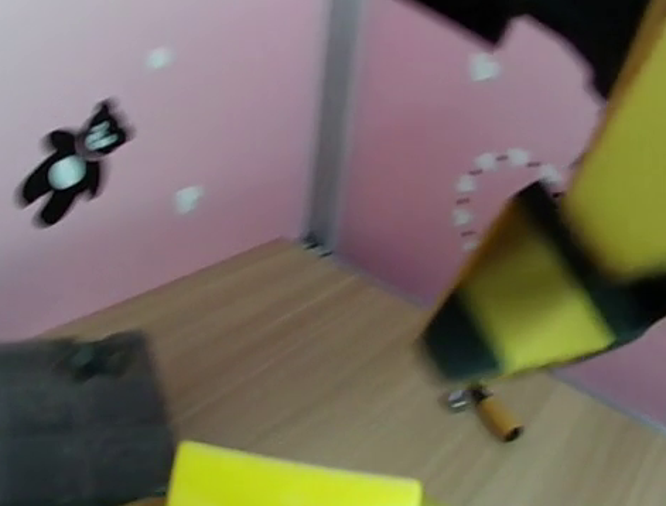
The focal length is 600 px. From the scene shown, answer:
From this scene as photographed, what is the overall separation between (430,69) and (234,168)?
0.290 meters

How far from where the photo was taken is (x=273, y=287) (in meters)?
0.763

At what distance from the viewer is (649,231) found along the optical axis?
7.7cm

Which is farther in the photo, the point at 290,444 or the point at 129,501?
the point at 290,444

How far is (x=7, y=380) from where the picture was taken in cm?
45.1

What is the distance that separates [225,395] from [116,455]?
17.5 cm

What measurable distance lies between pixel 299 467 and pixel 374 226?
2.684 ft

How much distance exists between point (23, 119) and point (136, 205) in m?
0.184

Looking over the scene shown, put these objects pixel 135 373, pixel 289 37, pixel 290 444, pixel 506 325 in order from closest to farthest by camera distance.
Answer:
pixel 506 325, pixel 135 373, pixel 290 444, pixel 289 37

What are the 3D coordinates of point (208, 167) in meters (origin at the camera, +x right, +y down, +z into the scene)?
(-0.154, -0.106, 0.728)

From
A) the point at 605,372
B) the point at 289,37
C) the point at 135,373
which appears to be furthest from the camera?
the point at 289,37

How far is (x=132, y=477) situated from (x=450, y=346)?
0.322m

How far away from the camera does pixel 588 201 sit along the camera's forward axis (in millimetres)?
82

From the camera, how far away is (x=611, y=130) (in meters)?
0.078

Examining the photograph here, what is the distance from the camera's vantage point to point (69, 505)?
1.200 ft

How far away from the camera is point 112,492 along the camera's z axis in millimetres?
378

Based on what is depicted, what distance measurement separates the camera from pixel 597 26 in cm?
16.5

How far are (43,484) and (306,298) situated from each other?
1.425 feet

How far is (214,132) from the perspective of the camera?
2.343 ft

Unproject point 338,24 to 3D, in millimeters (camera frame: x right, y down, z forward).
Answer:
(13, -320, 797)

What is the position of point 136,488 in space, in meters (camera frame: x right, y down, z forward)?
(-0.137, 0.171, 0.387)

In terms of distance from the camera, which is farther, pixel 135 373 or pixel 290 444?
pixel 290 444
